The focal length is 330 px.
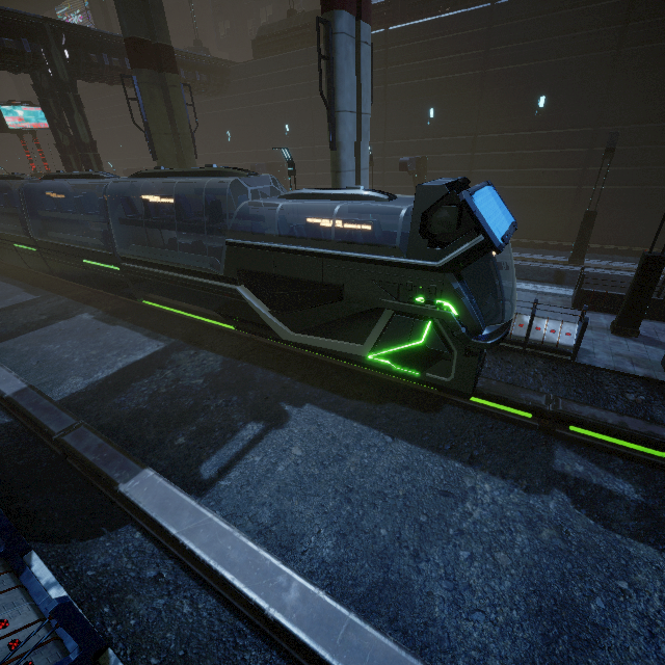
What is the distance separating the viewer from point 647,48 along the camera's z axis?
1535 centimetres

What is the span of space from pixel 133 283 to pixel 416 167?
1732 cm

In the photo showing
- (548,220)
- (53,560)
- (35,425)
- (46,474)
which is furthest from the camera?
(548,220)

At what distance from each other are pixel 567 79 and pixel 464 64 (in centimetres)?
542

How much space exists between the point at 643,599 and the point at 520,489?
7.23ft

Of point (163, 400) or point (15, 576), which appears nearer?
point (15, 576)

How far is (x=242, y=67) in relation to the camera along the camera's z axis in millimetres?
26250

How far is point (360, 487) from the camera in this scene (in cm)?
726

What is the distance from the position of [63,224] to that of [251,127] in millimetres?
17715

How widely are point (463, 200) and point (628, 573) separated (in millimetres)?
7008

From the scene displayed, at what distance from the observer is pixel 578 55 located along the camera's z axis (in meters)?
16.6

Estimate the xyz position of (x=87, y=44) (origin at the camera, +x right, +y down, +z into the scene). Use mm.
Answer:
(-13971, -16463, 18984)

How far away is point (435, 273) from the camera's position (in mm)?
7000

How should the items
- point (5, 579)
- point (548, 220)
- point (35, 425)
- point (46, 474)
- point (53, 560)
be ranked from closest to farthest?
point (5, 579)
point (53, 560)
point (46, 474)
point (35, 425)
point (548, 220)

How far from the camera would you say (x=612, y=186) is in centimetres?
1800

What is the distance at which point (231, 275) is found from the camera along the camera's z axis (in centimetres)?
1042

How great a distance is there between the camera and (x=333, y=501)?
701 centimetres

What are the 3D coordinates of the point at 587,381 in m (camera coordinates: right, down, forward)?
(6.92, 1.34, 9.02)

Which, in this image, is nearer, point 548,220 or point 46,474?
point 46,474

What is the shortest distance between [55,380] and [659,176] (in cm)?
2834

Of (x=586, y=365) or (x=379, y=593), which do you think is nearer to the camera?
(x=379, y=593)

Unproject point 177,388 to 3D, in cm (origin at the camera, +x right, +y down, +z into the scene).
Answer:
(-502, 180, 1075)

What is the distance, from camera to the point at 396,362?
354 inches
